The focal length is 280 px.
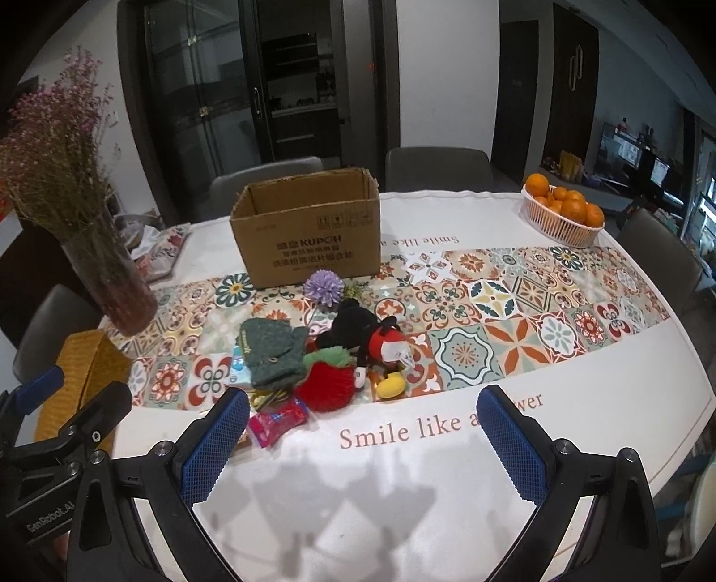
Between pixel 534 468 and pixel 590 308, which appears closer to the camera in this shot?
pixel 534 468

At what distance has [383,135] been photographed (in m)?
1.371

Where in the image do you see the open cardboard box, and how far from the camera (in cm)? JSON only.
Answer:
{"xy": [308, 233], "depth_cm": 40.5}

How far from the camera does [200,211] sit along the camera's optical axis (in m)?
1.581

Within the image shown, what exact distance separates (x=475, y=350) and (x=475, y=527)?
0.242 metres

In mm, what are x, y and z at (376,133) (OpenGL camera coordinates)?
(86, 1091, -1475)

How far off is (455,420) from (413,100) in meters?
1.507

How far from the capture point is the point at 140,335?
16.52 inches

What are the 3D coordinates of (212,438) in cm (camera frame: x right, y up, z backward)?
(-5.3, -4.6, -7.9)

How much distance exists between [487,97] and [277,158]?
4.263 feet

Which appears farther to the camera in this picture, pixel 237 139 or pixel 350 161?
pixel 350 161

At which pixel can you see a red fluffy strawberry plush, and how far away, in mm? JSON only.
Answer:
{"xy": [324, 387], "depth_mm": 304}

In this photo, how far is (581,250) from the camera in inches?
21.10

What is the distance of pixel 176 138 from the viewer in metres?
1.164

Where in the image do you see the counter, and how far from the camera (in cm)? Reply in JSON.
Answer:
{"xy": [447, 515], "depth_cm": 22.7}

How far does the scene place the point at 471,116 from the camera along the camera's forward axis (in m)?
1.202

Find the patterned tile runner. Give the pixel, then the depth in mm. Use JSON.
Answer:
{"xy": [514, 340], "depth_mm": 376}

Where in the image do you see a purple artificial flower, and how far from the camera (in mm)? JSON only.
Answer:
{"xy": [323, 288], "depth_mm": 402}

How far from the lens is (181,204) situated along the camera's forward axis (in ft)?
4.948

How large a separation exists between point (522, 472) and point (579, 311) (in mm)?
494

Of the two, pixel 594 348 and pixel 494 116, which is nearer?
pixel 594 348

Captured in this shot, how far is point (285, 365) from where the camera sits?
0.979 ft

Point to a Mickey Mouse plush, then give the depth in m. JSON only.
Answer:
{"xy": [362, 336], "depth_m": 0.339}
